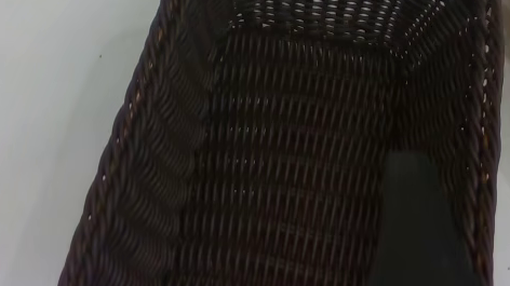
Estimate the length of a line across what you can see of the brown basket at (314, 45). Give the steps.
Actual size ~ 21.0 cm
Opposite edges: (125, 104), (498, 119)
Size in pixels = sqrt((498 - 125)**2 + (119 - 104)**2) = 373 px
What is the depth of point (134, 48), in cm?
50.8
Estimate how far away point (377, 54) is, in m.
0.496
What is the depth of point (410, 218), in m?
0.096
